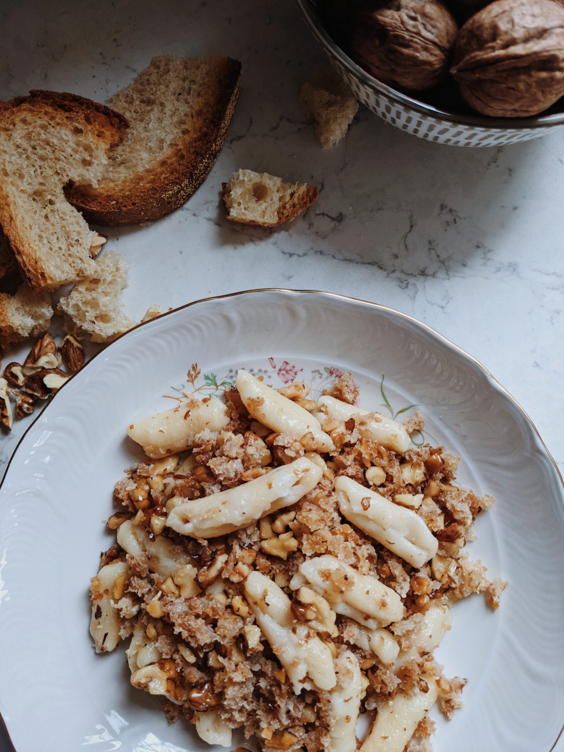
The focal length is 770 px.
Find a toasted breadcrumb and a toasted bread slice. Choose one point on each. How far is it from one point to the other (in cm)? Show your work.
Toasted breadcrumb: pixel (329, 107), depth ≈ 31.6 cm
Toasted bread slice: pixel (163, 139), depth ≈ 32.4 cm
Gap in the image plane ≈ 7.0 cm
Depth gap = 32.4 - 31.6 = 0.8 cm
Total distance = √(gap in the image plane² + depth gap²) = √(7.0² + 0.8²) = 7.0 cm
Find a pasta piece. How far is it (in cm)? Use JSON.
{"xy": [244, 501], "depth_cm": 27.7}
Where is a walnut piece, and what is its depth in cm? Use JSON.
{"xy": [45, 382], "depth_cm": 31.8}
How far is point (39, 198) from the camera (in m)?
0.319
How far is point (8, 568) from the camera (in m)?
0.310
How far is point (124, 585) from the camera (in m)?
0.297
